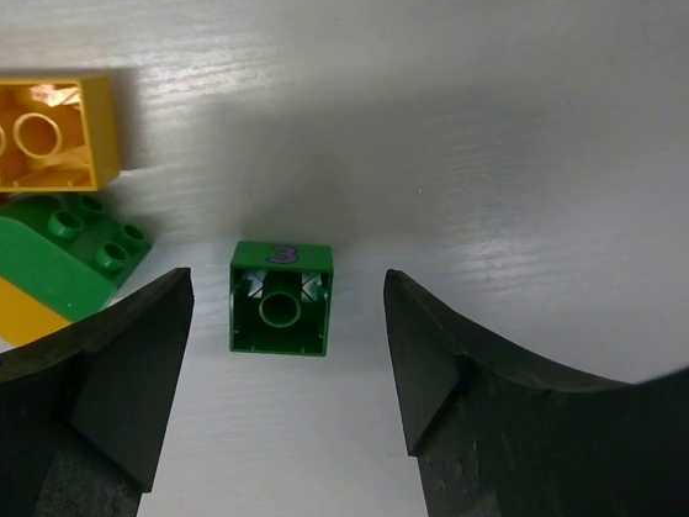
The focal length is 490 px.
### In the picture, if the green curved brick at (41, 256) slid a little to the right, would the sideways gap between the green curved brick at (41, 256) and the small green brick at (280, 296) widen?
no

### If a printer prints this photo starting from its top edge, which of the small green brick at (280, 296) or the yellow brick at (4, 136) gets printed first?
the yellow brick

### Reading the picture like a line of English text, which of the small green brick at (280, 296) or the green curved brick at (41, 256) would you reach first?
the green curved brick

